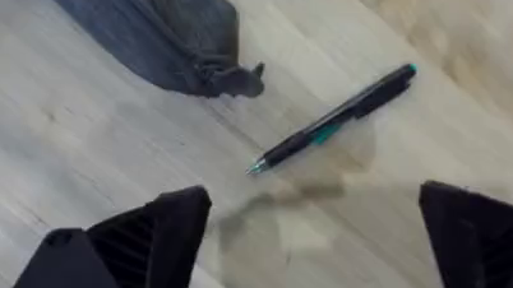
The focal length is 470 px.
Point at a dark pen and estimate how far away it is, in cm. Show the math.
Position in the image: (334, 117)
Edge pixels: (254, 173), (417, 69)
Size in the image = √((417 − 254)² + (173 − 69)²) = 193 px
Actual size ≈ 14.1 cm
Distance from the camera = focal length × actual size / size in the image = 470 × 14.1 / 193 = 34.3 cm
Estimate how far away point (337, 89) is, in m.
0.347
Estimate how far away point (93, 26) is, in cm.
29.4
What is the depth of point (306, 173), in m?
0.346
